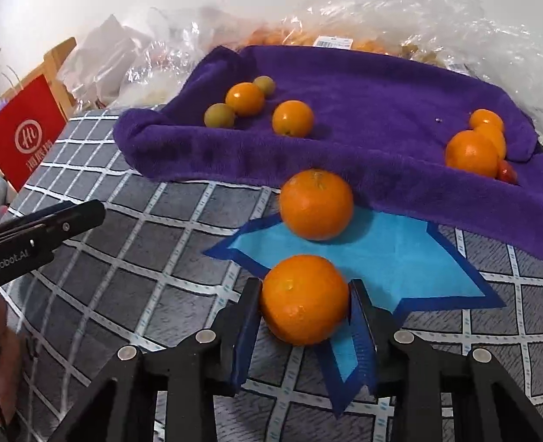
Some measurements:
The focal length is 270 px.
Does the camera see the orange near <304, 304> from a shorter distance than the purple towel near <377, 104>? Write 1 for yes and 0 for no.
1

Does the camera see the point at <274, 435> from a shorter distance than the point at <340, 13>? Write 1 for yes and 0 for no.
1

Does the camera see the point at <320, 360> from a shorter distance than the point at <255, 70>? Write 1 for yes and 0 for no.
1

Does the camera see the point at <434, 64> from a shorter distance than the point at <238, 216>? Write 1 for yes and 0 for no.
0

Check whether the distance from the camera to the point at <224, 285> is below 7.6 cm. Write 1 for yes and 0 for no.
0

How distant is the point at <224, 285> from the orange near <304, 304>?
5.0 cm

